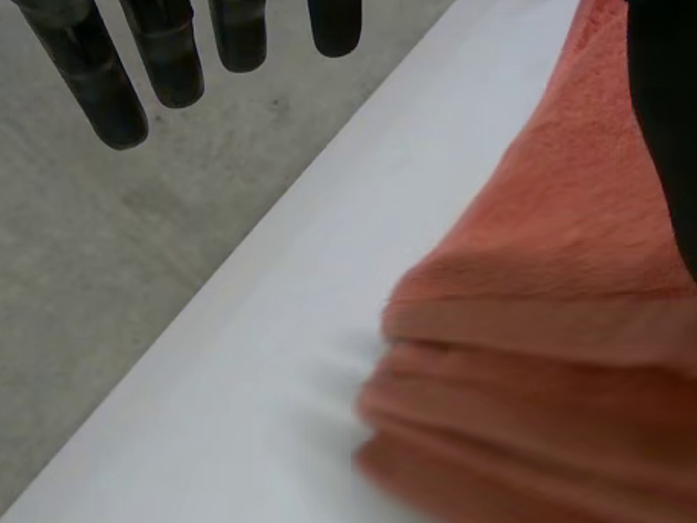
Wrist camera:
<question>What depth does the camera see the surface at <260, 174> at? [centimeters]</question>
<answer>The surface at <260, 174> sits about 68.2 centimeters away.</answer>
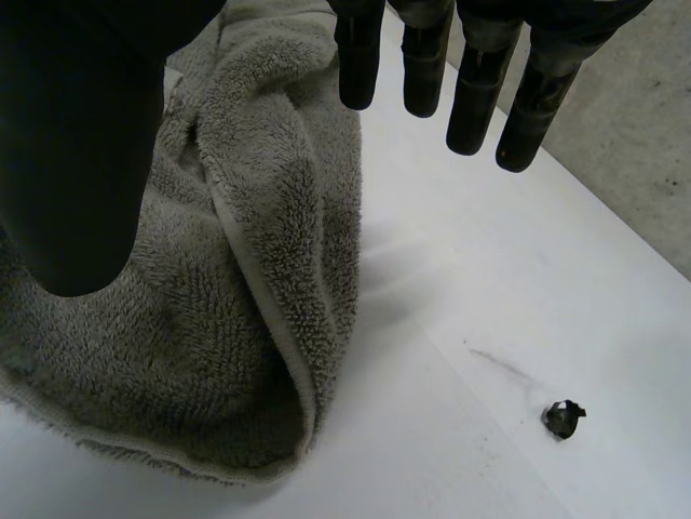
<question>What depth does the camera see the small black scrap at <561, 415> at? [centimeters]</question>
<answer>The small black scrap at <561, 415> sits about 22.5 centimeters away.</answer>
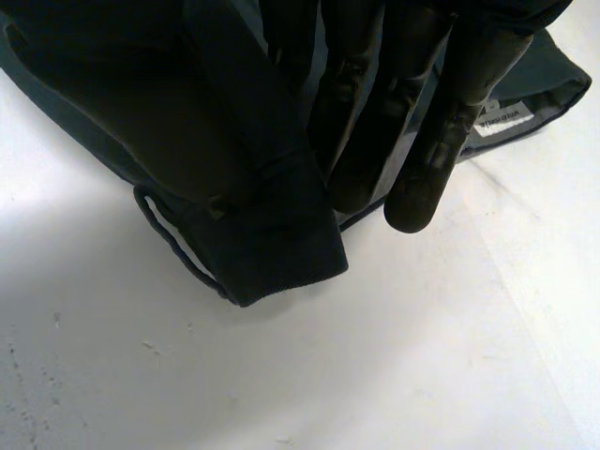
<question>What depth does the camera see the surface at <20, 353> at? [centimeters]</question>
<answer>The surface at <20, 353> sits about 12.1 centimeters away.</answer>
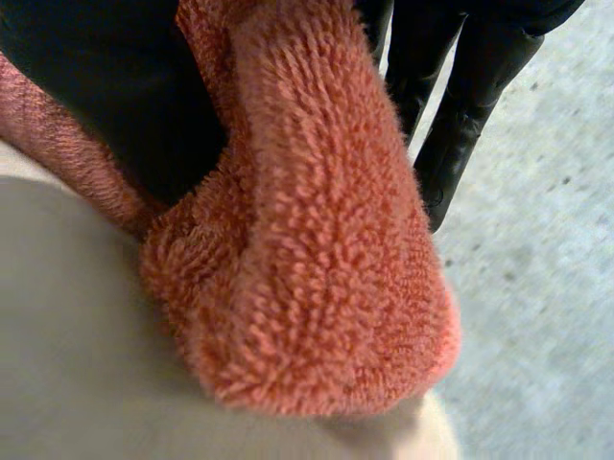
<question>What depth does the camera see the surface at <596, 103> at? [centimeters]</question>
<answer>The surface at <596, 103> sits about 48.2 centimeters away.</answer>
